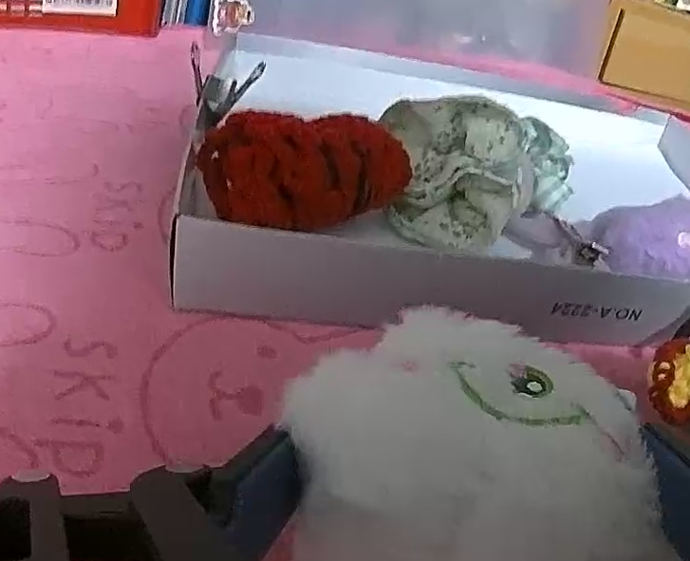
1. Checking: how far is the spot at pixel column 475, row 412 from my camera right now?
~13.9 cm.
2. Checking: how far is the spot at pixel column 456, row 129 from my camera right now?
~29.3 cm.
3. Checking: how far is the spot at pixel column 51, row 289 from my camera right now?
~23.4 cm.
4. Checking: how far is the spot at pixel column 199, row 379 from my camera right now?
~21.2 cm.
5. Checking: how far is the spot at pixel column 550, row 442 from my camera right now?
~13.2 cm.
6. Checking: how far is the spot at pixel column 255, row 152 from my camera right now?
~25.2 cm.
